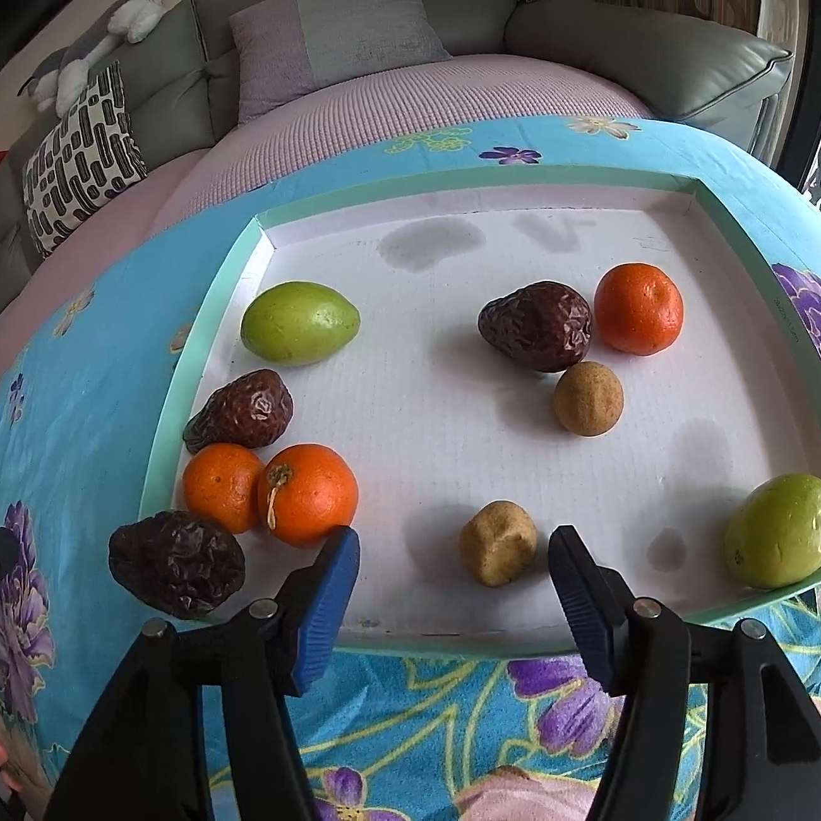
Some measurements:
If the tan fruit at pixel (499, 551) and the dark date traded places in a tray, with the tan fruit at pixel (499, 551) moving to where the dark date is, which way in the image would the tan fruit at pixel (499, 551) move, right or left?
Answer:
left
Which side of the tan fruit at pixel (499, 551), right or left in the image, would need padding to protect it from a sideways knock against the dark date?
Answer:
left
